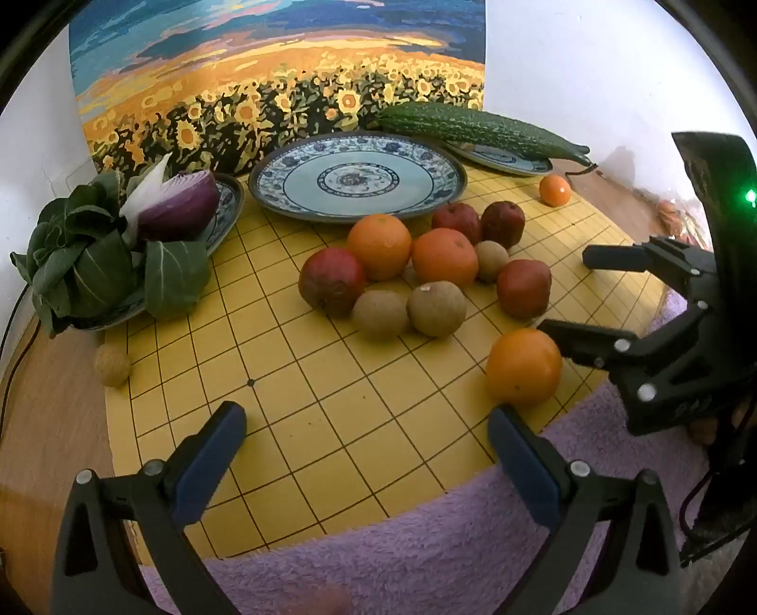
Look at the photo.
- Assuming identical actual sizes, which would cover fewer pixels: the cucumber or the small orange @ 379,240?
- the cucumber
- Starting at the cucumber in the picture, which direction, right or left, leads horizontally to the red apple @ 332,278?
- left
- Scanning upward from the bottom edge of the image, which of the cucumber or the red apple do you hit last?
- the cucumber
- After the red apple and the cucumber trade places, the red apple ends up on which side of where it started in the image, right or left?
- right
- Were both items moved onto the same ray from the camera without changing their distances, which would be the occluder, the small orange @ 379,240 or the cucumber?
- the small orange
